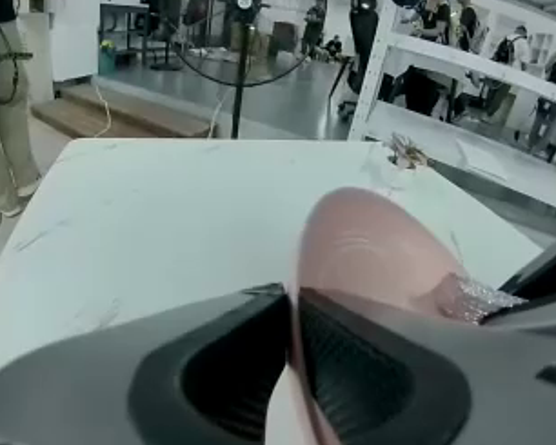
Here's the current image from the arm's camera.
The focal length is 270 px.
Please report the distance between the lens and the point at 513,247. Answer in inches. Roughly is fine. 14 in
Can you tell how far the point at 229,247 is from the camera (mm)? 286 mm
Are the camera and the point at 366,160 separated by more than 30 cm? Yes
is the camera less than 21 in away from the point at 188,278 Yes
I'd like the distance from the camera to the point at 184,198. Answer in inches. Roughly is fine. 13 in
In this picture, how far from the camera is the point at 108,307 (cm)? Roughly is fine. 21 cm
